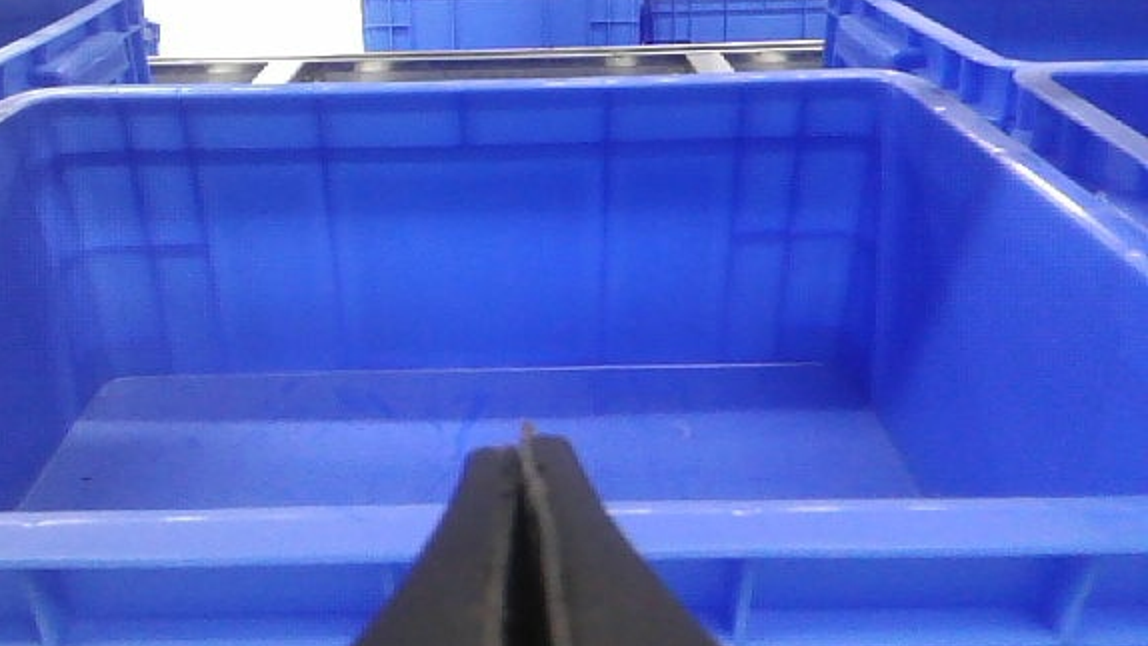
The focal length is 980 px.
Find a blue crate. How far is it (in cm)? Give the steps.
Location: (545, 5)
Edges: (363, 12), (639, 5)
Apparent span = sqrt((639 - 363)^2 + (12 - 5)^2) = 276 px
Real span ≈ 41.8 cm
Distance from the camera = focal length * real span / apparent span = 980 * 41.8 / 276 = 148.4 cm
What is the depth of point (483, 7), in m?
1.493
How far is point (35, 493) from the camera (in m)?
0.448
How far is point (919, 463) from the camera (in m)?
0.437
